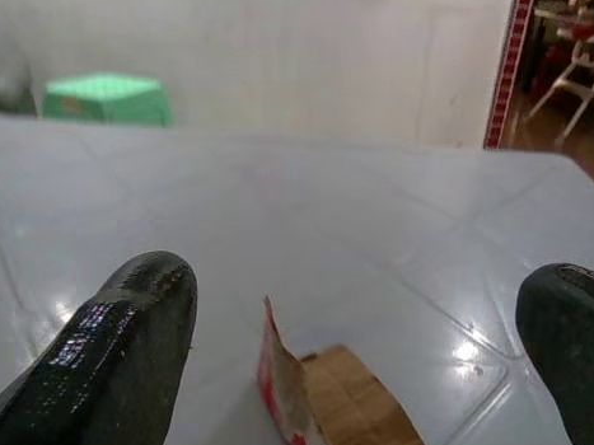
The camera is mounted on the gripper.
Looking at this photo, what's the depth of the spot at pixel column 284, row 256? I'd estimate 39.1 cm.
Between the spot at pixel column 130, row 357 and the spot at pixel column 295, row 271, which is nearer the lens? The spot at pixel column 130, row 357 is nearer the lens.
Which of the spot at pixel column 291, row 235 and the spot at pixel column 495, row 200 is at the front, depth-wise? Should be the spot at pixel column 291, row 235.
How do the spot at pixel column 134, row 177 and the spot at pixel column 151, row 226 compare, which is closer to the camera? Going with the spot at pixel column 151, row 226.
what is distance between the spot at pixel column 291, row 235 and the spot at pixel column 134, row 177 The distance is about 19.3 cm.
